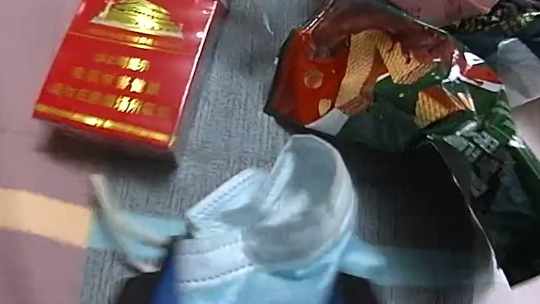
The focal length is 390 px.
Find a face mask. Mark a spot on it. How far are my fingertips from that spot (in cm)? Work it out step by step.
Where the fingertips would meet: pixel (243, 250), depth ≈ 13.1 cm
Face mask: pixel (269, 241), depth ≈ 11.0 cm
Forward = object depth - fingertip depth = 11.0 - 13.1 = -2.1 cm
Right of the fingertips ≈ 0.8 cm
Down from the fingertips ≈ -0.8 cm
Total distance = √(forward² + right² + down²) = √((-2.1)² + 0.8² + (-0.8)²) = 2.4 cm
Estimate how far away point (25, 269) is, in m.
0.121
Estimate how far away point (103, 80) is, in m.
0.131
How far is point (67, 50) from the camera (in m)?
0.133
